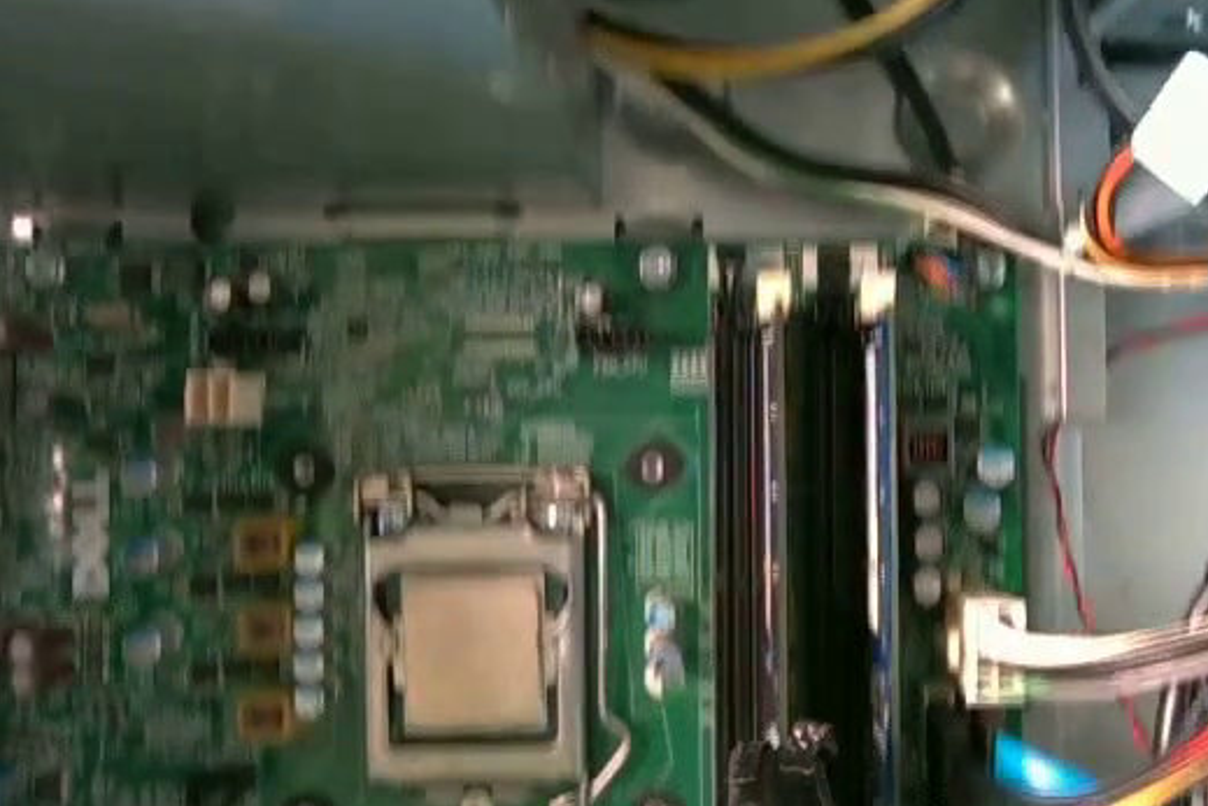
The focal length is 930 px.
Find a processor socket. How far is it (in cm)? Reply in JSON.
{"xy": [473, 627], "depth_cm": 19.4}
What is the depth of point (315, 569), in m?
0.19
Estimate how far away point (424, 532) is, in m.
0.20
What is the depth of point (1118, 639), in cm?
16.0
